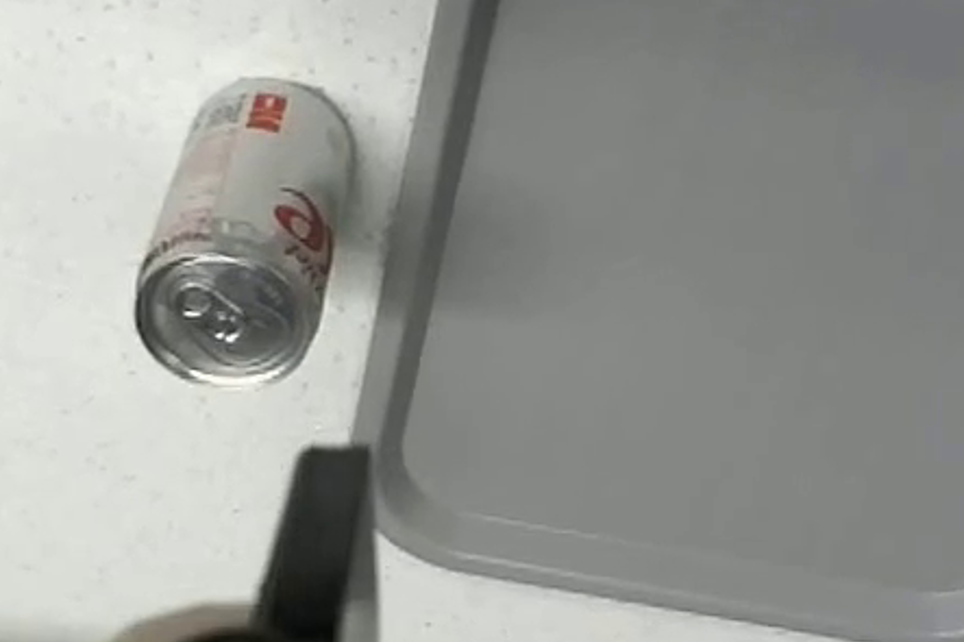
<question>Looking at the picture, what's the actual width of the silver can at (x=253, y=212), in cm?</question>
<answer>That'd be about 5.4 centimetres.</answer>
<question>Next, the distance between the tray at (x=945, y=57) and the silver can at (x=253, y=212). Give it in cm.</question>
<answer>~23.4 centimetres</answer>
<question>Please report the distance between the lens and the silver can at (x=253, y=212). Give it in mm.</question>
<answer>The depth is 480 millimetres.</answer>
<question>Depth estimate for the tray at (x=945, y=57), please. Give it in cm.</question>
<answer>Somewhere near 52.8 centimetres.</answer>
